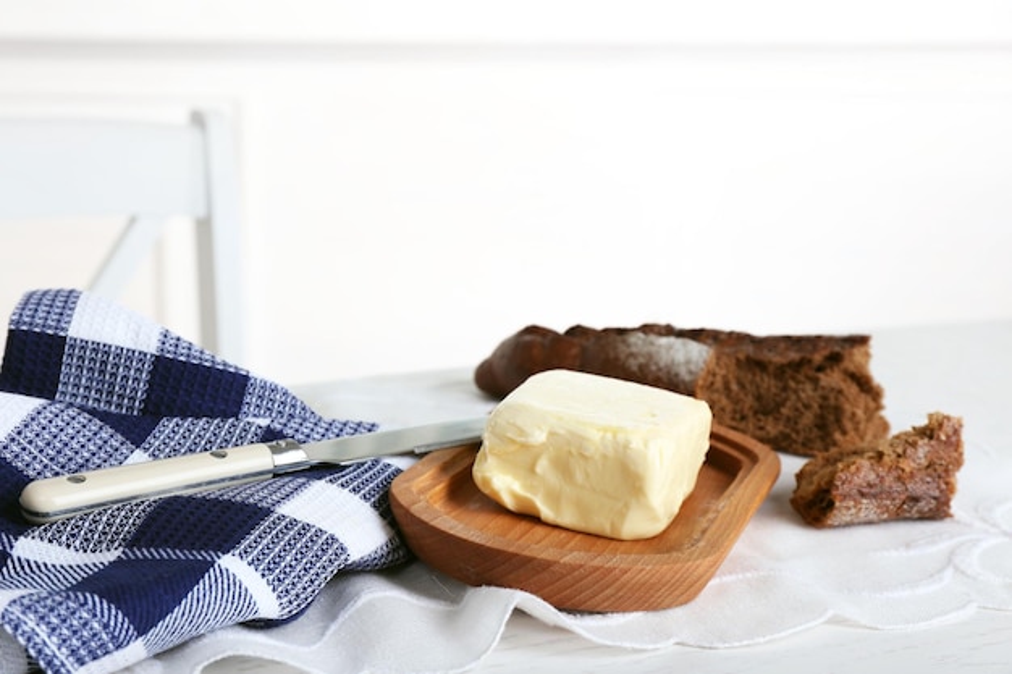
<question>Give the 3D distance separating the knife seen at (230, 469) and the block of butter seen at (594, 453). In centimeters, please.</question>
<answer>15.4</answer>
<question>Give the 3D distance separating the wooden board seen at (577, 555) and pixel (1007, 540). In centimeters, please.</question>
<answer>21.8</answer>
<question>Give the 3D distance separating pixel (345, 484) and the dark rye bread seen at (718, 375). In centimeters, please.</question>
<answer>23.9</answer>
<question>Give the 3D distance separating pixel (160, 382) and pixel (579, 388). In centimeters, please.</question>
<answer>19.9</answer>
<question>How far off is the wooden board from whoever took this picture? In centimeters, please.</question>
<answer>78.4</answer>
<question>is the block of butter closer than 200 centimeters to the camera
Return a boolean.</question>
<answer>True</answer>
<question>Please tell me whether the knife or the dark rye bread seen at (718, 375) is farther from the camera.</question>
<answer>dark rye bread</answer>
